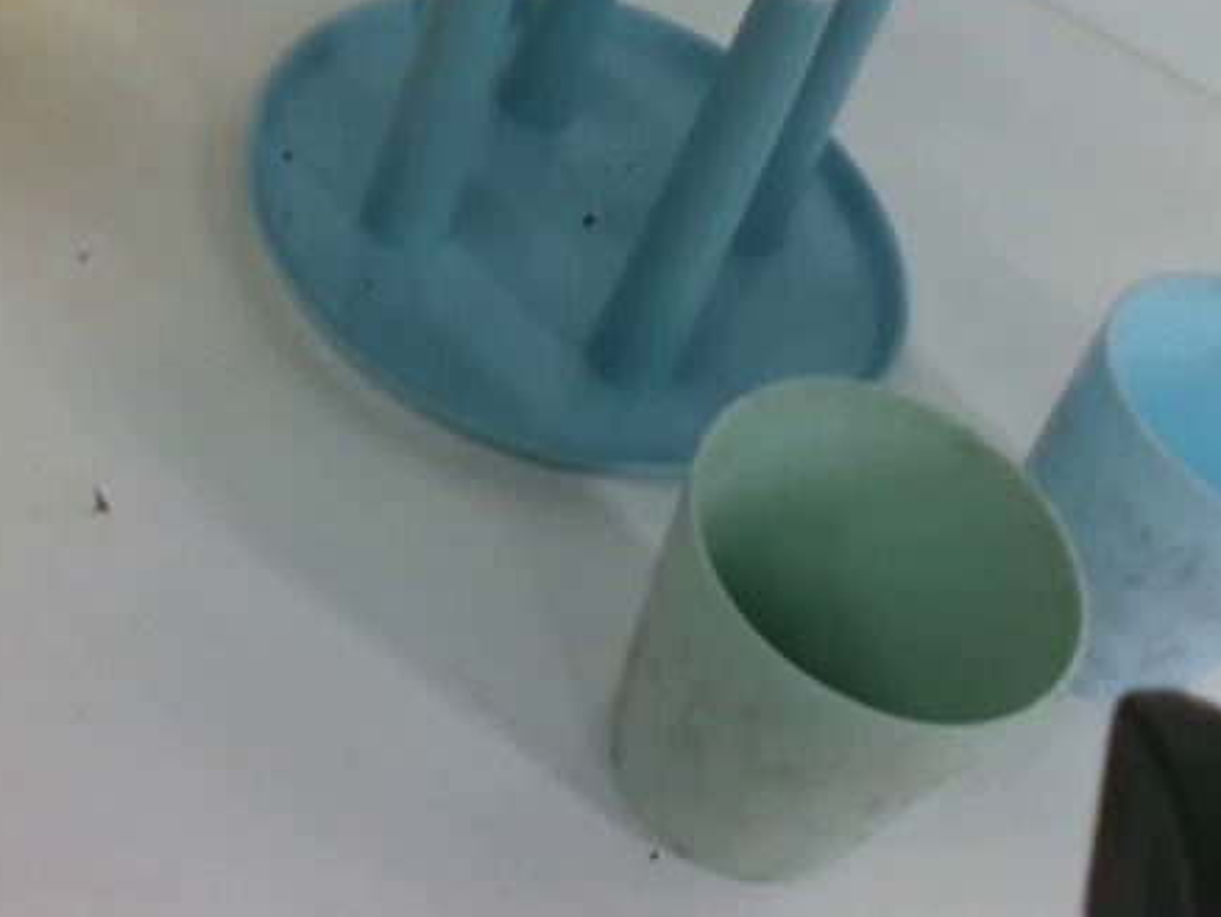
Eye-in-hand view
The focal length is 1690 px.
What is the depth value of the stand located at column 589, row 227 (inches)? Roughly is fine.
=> 19
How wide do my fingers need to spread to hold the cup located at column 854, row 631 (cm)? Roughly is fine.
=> 7
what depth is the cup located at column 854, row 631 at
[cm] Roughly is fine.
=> 36
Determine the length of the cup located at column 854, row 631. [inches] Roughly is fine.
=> 4
